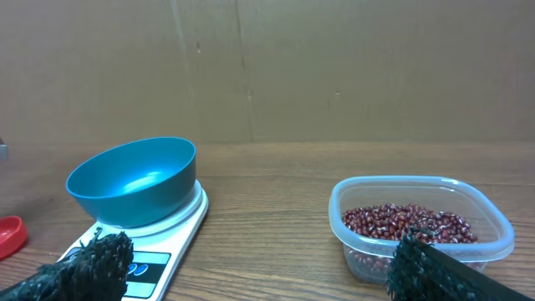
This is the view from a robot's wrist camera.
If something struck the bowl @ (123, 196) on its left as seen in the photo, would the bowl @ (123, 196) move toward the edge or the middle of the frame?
the middle
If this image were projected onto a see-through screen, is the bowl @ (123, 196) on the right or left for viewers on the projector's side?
left
